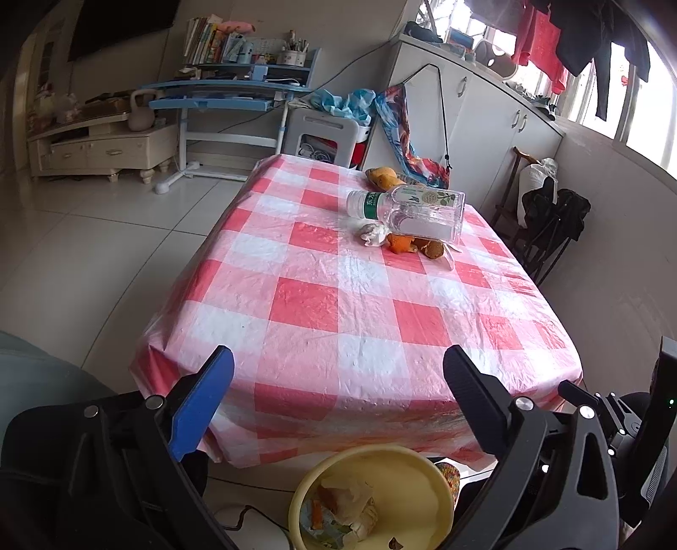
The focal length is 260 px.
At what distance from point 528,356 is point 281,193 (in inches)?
15.55

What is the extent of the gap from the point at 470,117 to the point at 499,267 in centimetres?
113.3

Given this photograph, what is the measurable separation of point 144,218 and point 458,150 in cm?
157.9

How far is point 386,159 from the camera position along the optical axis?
1223mm

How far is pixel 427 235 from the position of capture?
1.044 feet

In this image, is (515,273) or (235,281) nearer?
(235,281)

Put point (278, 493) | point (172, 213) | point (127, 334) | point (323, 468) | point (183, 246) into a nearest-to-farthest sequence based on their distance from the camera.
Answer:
point (323, 468)
point (278, 493)
point (127, 334)
point (183, 246)
point (172, 213)

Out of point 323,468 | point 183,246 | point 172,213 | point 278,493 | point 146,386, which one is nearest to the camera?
point 146,386

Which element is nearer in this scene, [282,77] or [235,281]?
[235,281]

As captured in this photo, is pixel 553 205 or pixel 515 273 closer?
pixel 515 273

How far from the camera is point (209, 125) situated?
1224 millimetres

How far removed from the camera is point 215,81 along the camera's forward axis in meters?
0.73

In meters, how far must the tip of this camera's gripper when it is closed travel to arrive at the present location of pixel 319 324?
0.08

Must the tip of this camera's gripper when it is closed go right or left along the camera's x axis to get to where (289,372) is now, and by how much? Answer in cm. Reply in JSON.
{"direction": "left", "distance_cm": 3.1}

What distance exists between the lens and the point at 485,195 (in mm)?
1334

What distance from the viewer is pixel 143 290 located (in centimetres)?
64.9

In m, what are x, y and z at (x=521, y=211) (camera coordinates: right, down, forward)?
(1.019, -0.349, 1.142)

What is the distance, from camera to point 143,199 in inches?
39.39

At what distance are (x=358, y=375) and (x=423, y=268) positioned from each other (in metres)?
0.18

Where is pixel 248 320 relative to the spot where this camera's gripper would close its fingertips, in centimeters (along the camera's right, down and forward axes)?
(-6.7, -0.1, 5.8)

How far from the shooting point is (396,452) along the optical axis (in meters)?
0.28

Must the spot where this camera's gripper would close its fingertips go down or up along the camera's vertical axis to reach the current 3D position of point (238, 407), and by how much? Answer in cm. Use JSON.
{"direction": "down", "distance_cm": 6.8}

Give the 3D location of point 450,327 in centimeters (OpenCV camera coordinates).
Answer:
(11.5, 5.3, 24.1)

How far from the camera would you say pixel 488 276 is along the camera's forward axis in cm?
34.3

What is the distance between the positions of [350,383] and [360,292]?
0.10m

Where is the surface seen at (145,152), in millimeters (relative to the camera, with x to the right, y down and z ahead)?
(-999, -645, 979)

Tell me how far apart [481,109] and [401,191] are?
124.0 cm
